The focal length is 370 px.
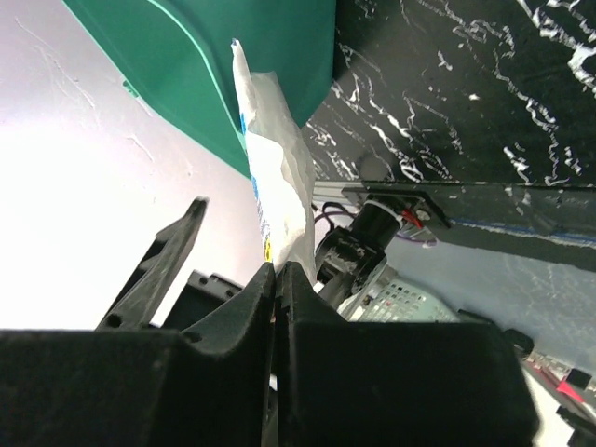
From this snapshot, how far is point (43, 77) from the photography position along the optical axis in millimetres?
594

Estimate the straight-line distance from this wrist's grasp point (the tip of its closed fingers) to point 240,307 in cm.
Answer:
5.7

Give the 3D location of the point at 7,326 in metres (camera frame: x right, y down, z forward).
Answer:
(-0.505, 0.173, 0.629)

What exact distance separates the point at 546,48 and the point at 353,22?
0.441ft

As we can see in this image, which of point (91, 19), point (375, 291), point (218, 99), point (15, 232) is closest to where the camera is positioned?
point (91, 19)

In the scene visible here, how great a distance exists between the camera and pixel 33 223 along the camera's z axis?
2.032 feet

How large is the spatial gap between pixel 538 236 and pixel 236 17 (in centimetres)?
33.8

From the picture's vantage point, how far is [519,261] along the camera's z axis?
429 mm

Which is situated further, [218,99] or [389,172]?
[389,172]

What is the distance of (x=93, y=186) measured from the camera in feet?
2.126

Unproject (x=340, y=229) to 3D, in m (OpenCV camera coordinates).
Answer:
(0.059, 0.004, 0.519)

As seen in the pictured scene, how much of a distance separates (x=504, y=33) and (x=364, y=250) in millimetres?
320

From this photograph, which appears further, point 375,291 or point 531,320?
point 375,291

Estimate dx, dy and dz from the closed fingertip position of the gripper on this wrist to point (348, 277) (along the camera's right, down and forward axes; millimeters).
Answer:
(73, 48, 327)

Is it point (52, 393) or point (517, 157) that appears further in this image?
point (517, 157)

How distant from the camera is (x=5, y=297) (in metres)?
0.620

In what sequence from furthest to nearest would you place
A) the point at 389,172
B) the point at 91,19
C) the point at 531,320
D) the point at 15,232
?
the point at 15,232, the point at 531,320, the point at 389,172, the point at 91,19

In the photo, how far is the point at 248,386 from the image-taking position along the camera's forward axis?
0.063 meters

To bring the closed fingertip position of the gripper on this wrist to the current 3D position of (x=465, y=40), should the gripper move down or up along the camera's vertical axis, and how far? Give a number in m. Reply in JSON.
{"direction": "up", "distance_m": 0.133}

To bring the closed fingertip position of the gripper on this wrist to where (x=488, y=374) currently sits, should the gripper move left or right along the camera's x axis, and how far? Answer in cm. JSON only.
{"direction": "right", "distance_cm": 2.4}

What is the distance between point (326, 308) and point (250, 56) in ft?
0.539

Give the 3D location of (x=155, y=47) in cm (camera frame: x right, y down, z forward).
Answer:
(-13.4, -16.9, 34.1)

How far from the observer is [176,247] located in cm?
18.7

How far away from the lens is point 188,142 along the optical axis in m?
0.700

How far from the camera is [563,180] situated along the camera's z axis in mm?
274

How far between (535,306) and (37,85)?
84.2cm

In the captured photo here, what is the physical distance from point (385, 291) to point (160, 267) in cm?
75.0
